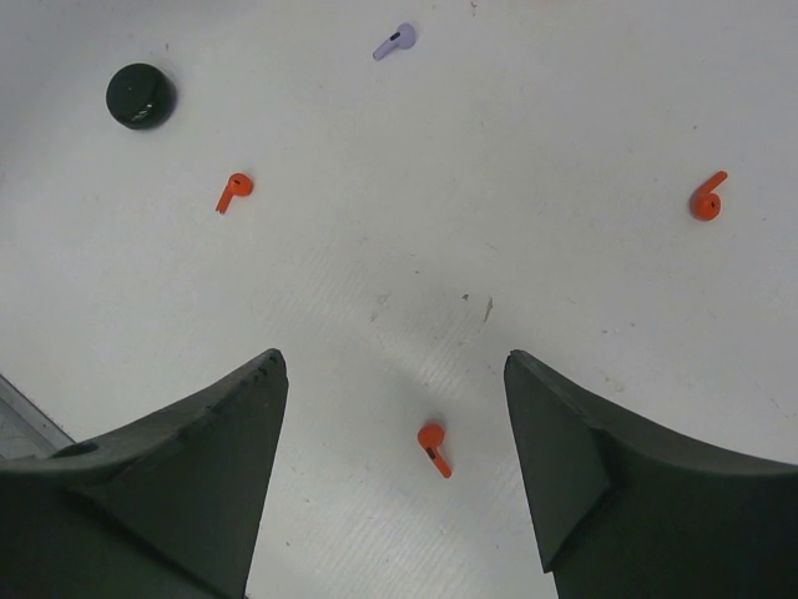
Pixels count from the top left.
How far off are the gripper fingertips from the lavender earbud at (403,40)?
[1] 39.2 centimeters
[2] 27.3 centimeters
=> [2] 27.3 centimeters
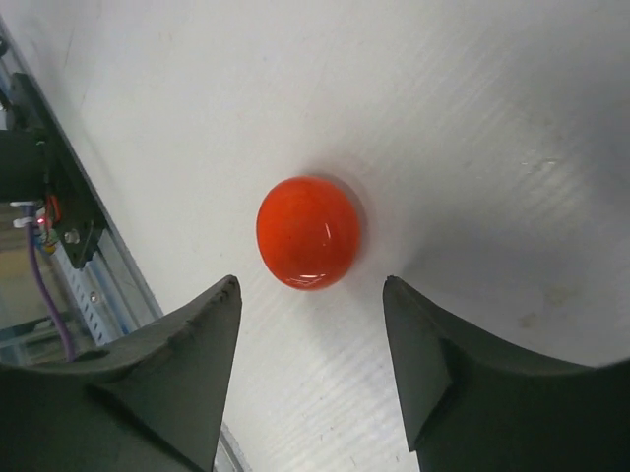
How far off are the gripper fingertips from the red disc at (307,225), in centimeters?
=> 2.4 centimeters
